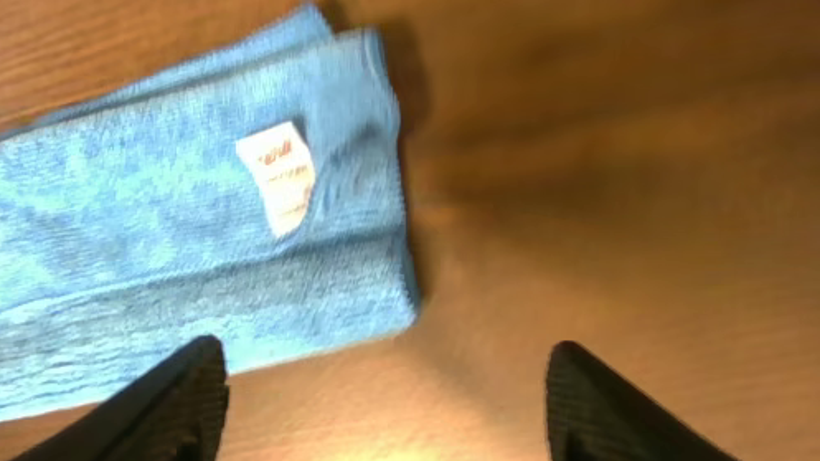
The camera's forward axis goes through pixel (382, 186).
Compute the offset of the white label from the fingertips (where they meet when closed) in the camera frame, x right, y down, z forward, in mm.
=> (-38, -47, 90)
